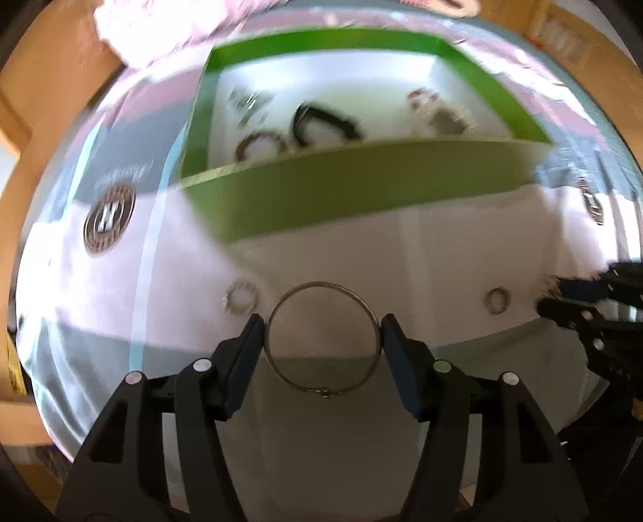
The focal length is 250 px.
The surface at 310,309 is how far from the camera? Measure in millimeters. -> 155 millimeters
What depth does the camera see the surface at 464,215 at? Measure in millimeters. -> 179 millimeters
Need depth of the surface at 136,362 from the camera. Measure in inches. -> 5 inches
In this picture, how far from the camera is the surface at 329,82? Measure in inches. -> 9 inches
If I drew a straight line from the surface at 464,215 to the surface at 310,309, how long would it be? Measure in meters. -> 0.14 meters
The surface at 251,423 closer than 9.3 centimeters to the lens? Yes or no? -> no
